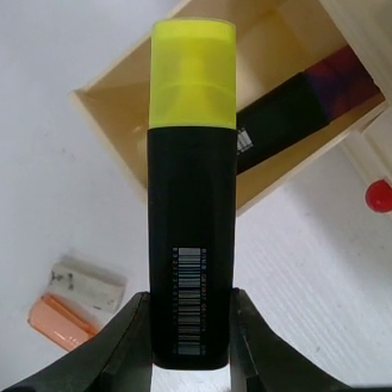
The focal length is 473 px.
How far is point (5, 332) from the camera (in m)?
0.36
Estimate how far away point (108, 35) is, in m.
0.33
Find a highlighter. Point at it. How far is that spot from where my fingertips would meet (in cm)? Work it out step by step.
Where the fingertips would meet: pixel (193, 300), depth ≈ 14.9 cm
Highlighter: pixel (192, 188), depth ≈ 13.7 cm
Forward = object depth − fingertip depth = 13.7 − 14.9 = -1.2 cm
Right of the fingertips ≈ 0.0 cm
Down from the fingertips ≈ -3.4 cm
Distance = √(forward² + right² + down²) = √((-1.2)² + 0.0² + (-3.4)²) = 3.6 cm
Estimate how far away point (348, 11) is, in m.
0.14
